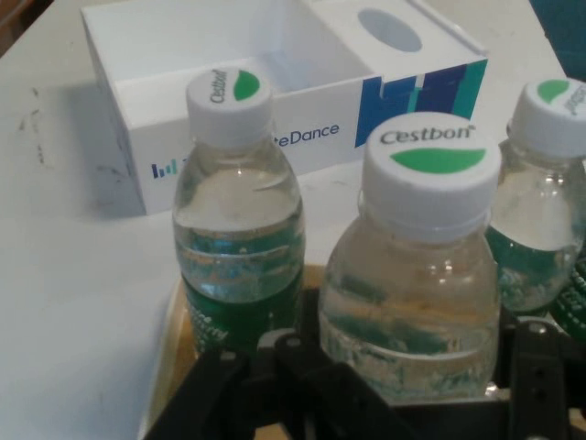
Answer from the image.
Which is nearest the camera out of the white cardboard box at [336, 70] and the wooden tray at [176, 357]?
the wooden tray
